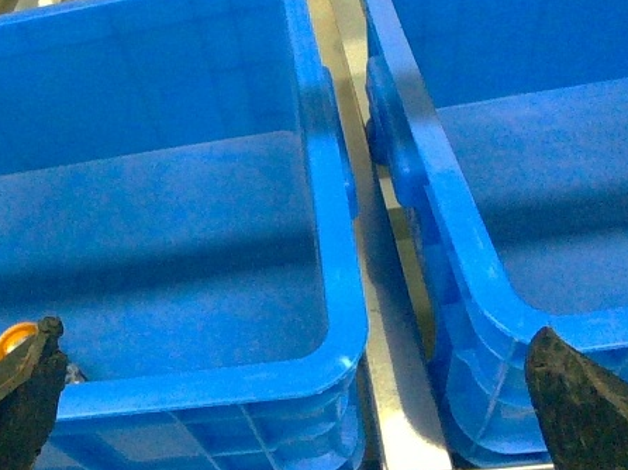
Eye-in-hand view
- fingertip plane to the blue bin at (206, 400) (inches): 2.8
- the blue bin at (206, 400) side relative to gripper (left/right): left
